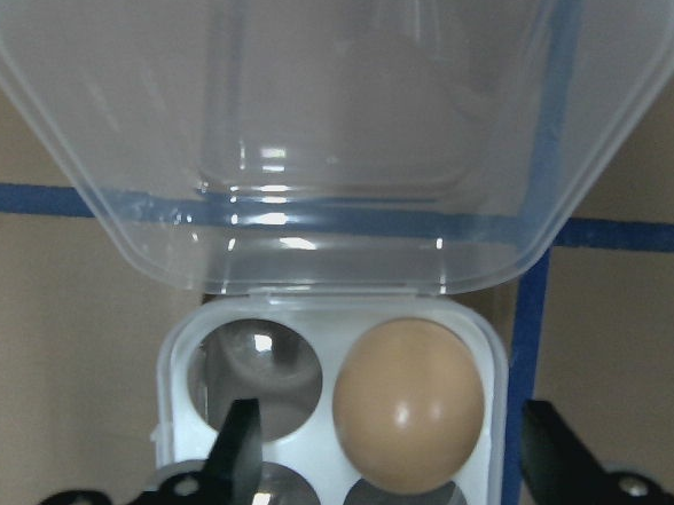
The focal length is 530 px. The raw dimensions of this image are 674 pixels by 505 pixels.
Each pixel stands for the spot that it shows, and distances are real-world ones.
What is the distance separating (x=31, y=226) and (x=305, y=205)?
0.307 ft

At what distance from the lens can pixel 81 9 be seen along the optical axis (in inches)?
6.64

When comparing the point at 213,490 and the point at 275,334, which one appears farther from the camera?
the point at 275,334

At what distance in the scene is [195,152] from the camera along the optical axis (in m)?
0.175

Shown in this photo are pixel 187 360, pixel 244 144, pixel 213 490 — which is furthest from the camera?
pixel 244 144

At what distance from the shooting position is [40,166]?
177 mm

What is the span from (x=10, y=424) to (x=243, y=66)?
0.151m

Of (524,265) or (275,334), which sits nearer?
(275,334)

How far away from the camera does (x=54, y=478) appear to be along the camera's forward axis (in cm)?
19.4

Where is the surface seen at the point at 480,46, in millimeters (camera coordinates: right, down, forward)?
(47, -67, 172)

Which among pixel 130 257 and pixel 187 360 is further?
pixel 130 257

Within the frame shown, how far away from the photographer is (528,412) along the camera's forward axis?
0.464ft

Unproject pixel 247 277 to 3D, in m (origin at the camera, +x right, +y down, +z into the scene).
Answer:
(-0.027, 0.008, 0.161)

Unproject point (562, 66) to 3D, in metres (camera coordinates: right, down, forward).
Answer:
(0.074, -0.061, 0.173)

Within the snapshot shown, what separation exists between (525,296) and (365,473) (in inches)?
3.42

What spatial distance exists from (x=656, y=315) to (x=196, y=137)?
0.560 ft

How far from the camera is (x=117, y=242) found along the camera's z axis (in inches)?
7.13

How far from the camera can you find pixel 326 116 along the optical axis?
0.174 m

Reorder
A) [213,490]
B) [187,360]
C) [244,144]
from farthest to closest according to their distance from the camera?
[244,144] → [187,360] → [213,490]

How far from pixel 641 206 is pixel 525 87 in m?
0.058

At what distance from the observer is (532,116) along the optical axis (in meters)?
0.176

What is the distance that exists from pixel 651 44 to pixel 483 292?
98mm

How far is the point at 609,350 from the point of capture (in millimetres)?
189
